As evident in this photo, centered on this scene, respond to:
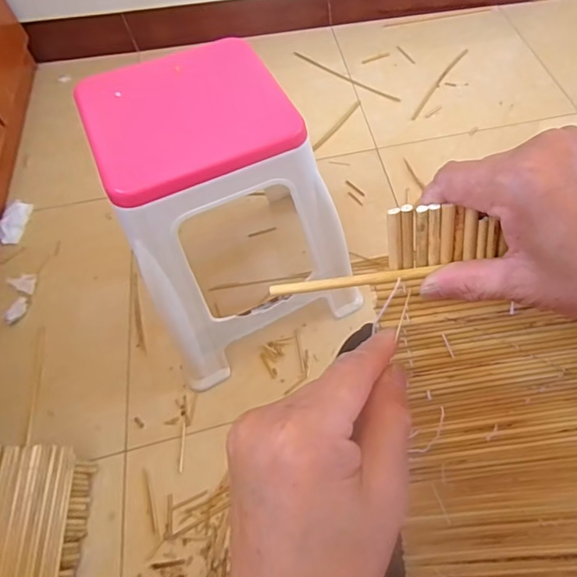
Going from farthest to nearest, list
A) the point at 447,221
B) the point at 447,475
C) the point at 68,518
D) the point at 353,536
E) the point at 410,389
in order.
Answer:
the point at 68,518
the point at 447,475
the point at 410,389
the point at 447,221
the point at 353,536

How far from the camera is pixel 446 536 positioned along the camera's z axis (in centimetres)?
39.3

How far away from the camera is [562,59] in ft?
4.327

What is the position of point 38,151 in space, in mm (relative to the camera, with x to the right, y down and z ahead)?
(-559, -341, 1299)

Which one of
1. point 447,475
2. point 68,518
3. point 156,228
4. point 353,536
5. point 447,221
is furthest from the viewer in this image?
point 68,518

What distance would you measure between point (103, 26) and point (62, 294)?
0.803 metres

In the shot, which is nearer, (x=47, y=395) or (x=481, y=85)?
(x=47, y=395)

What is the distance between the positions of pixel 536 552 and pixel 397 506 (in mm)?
273

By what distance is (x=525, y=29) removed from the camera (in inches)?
55.20

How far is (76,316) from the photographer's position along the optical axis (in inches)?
42.70

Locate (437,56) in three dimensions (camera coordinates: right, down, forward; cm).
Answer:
(45.0, -69.7, 134.4)

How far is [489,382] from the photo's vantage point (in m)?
0.294

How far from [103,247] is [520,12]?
1442mm

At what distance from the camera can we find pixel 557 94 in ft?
4.012

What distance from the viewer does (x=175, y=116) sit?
2.335 feet

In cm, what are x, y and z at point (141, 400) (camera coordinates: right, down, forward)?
(-23.4, 18.2, 98.1)

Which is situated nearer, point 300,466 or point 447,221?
point 300,466

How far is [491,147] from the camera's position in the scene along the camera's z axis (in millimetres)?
1162

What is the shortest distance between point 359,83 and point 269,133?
0.768 meters

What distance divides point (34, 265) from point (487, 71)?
1229mm

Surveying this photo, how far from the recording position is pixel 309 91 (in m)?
1.313

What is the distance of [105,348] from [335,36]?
1087 mm

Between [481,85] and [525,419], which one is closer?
[525,419]
